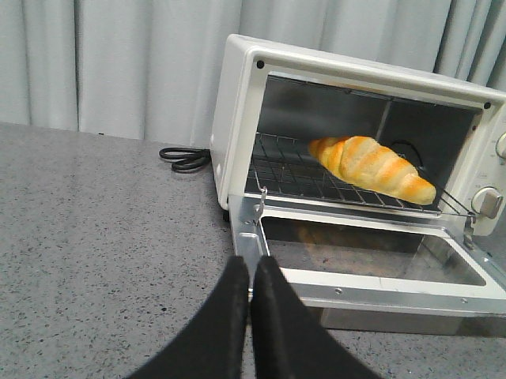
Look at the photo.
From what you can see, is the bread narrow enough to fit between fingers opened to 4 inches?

Yes

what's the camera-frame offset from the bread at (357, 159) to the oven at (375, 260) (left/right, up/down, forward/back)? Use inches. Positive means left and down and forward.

[-0.9, 4.5, 0.4]

